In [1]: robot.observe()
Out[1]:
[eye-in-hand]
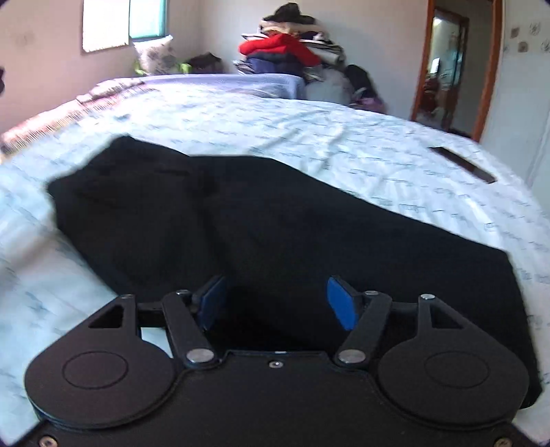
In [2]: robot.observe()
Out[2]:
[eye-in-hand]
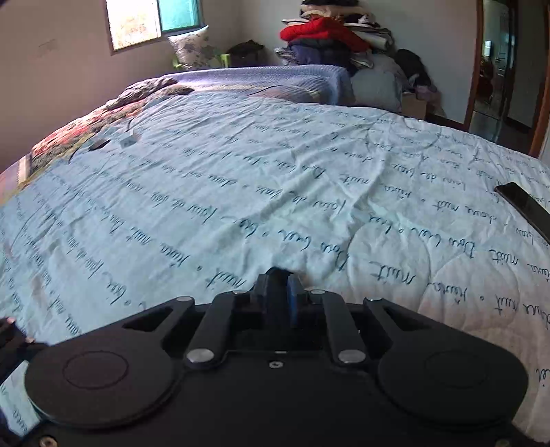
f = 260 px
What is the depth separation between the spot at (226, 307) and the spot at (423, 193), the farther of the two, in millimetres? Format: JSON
{"estimate_mm": 213}
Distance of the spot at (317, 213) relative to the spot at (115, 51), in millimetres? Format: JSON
{"estimate_mm": 2531}
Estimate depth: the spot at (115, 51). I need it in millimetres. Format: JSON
{"estimate_mm": 1585}
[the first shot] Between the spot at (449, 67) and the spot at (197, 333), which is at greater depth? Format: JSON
{"estimate": "spot at (449, 67)"}
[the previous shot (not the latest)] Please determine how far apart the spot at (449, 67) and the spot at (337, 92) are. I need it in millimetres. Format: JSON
{"estimate_mm": 2771}
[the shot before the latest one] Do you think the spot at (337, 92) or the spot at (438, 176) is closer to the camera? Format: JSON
{"estimate": "spot at (438, 176)"}
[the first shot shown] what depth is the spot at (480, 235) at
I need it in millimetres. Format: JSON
{"estimate_mm": 255}
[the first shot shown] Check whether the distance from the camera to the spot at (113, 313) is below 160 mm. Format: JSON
{"estimate": true}
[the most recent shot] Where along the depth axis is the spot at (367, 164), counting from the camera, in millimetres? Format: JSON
{"estimate_mm": 357}
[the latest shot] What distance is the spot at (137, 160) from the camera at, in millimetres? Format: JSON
{"estimate_mm": 445}
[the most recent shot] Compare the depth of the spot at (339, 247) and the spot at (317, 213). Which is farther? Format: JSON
{"estimate": "spot at (317, 213)"}
